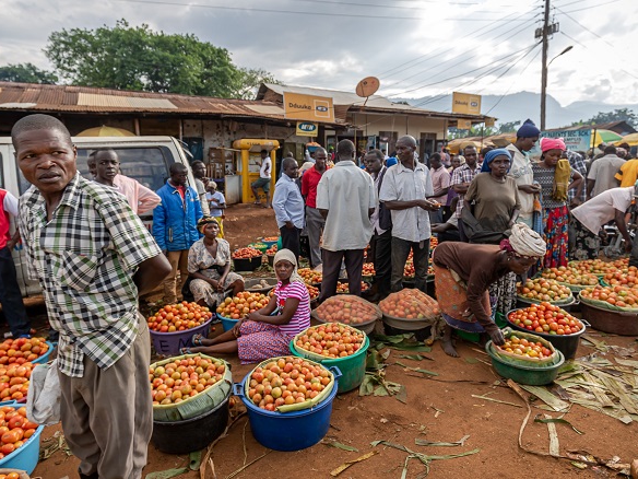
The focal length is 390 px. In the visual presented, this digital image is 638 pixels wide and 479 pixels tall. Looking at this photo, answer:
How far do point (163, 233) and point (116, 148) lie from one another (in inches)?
52.2

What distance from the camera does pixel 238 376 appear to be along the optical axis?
163 inches

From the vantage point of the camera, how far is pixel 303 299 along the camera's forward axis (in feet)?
13.5

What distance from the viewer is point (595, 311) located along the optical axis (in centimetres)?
512

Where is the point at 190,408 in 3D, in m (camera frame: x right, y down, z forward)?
(-0.94, 1.24, 2.85)

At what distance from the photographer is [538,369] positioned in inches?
146

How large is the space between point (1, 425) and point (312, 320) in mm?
3132

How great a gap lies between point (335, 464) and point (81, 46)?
3399 centimetres

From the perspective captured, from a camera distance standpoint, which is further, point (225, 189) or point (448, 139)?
point (448, 139)

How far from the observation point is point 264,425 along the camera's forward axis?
2931 millimetres

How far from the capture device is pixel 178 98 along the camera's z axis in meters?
16.1

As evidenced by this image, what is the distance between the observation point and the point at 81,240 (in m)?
1.68

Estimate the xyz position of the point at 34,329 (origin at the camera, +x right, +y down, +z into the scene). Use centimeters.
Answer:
(-383, 121, 515)

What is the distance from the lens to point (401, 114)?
20.1 metres

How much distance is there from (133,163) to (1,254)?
1985 millimetres

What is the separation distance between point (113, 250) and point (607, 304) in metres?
5.57

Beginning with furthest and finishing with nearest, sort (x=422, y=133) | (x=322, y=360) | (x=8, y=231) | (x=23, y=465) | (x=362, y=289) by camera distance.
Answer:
(x=422, y=133)
(x=362, y=289)
(x=8, y=231)
(x=322, y=360)
(x=23, y=465)

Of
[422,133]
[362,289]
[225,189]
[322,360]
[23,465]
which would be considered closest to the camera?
[23,465]

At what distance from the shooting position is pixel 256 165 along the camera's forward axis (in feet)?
52.9

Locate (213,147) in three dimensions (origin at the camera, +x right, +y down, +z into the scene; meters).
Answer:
(-4.14, -3.61, 15.23)

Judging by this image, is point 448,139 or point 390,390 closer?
point 390,390

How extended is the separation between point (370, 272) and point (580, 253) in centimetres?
442

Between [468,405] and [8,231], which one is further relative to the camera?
[8,231]
